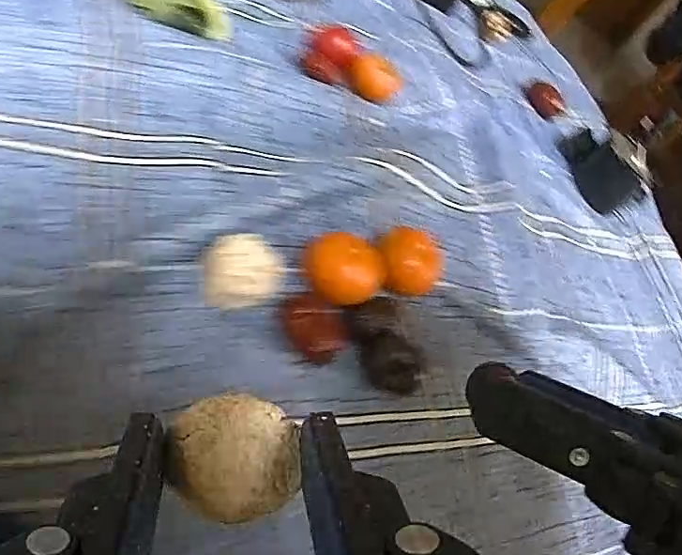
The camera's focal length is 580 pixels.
Could you estimate how far pixel (506, 166) is from the camera?
1) 14.6 inches
2) 79.4 inches
3) 45.1 inches
4) 25.7 inches

1)

In the actual world, pixel (18, 184) is how far from pixel (225, 251)?
1) 1.7 inches
2) 0.8 inches
3) 3.5 inches
4) 7.5 inches

3)

For the log: distance between pixel (674, 129) and pixel (506, 166)?
1) 482.6 inches
2) 244.9 inches
3) 124.3 inches

3)

How much farther away does pixel (674, 129) sit than pixel (225, 251)?
1) 102.9 inches
2) 160.9 inches

1)

Compute the depth of pixel (519, 146) in camera coordinates.
1) 17.8 inches
2) 10.2 inches
3) 31.0 inches

1)

Measure the straight-line distance from pixel (215, 210) to pixel (519, 146).
1) 11.9 inches
2) 18.8 inches

1)

How much farther away does pixel (586, 49) sit than pixel (215, 210)?
1) 138.3 inches
2) 66.8 inches

1)

